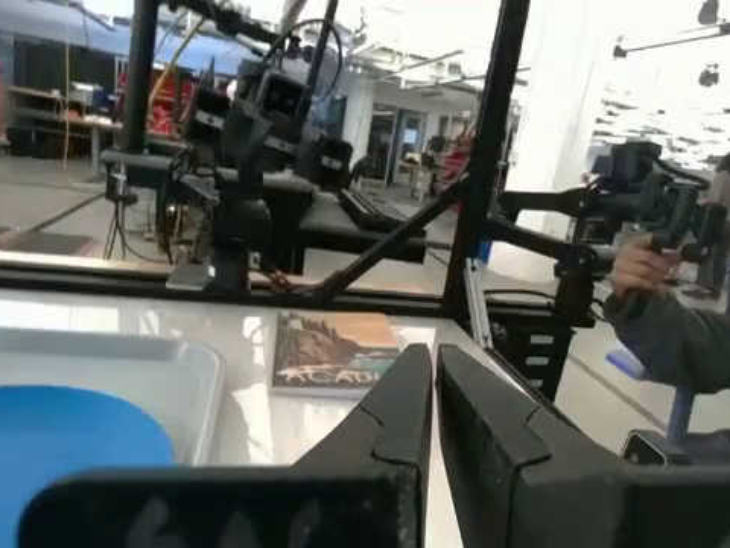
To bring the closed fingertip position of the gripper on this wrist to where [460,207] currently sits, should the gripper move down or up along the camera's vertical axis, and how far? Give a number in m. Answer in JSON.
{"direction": "up", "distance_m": 0.132}

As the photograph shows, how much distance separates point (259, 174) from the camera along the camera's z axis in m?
0.655

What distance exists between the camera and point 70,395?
1.367 ft

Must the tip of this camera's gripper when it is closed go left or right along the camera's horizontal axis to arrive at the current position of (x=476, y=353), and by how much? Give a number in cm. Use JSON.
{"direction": "right", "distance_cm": 14.6}

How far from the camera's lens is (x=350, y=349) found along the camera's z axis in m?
0.618

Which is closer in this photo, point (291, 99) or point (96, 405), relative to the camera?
point (96, 405)

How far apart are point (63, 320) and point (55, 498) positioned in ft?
2.151

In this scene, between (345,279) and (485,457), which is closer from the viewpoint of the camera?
(485,457)

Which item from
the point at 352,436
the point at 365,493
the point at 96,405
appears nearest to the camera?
the point at 365,493

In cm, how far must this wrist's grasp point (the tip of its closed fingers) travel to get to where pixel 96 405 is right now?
39.5

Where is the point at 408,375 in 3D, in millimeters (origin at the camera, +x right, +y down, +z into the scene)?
(8, 18, 87)

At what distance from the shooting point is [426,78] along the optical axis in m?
4.082

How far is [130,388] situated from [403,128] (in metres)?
3.939

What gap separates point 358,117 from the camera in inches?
164.95

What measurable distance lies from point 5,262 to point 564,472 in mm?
842

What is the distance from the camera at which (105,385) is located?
18.97 inches

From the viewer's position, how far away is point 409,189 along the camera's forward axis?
416.4 centimetres

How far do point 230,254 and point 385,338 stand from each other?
0.254 metres

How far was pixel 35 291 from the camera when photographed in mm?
671

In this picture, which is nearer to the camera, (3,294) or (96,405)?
(96,405)

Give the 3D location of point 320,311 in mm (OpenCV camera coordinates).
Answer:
(-69, 58, 769)

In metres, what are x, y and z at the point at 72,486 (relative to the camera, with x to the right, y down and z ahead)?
(-0.021, 0.015, 0.035)

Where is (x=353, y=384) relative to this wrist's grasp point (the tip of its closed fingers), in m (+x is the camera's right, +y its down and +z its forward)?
(-0.027, 0.100, 0.427)

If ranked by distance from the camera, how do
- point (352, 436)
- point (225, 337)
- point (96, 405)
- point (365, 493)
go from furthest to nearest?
point (225, 337) → point (96, 405) → point (352, 436) → point (365, 493)

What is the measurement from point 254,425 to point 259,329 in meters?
0.213

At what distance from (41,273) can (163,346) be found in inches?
11.34

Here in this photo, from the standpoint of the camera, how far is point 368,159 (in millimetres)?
4197
